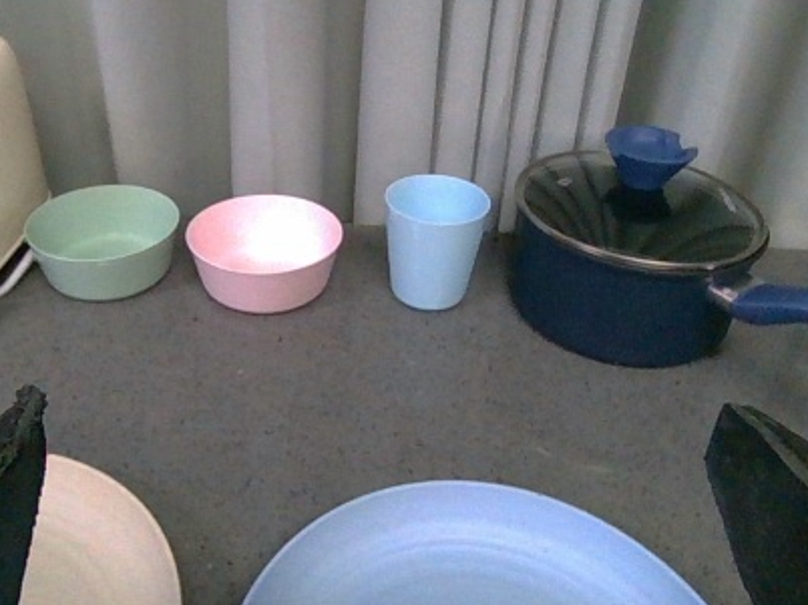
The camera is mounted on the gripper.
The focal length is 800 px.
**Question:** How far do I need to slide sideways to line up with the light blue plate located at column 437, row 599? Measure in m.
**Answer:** 0.055 m right, approximately.

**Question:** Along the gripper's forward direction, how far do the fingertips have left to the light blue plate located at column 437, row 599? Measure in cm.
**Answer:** About 17.2 cm.

